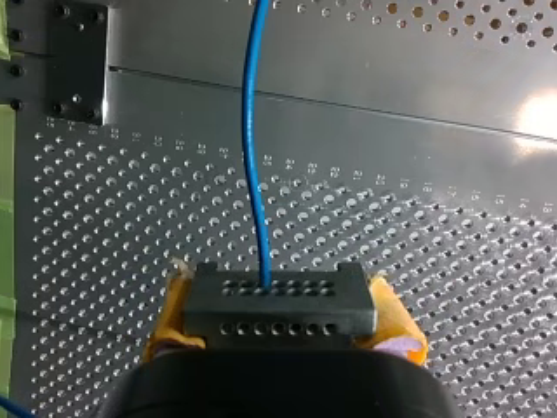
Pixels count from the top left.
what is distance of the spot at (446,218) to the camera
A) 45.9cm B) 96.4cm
A
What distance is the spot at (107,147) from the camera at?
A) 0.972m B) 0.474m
B
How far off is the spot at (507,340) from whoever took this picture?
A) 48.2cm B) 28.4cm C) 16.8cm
A
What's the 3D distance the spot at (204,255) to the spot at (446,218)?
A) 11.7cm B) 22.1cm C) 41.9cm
B
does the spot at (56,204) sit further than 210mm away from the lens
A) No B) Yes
B
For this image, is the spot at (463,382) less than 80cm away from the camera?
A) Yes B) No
A
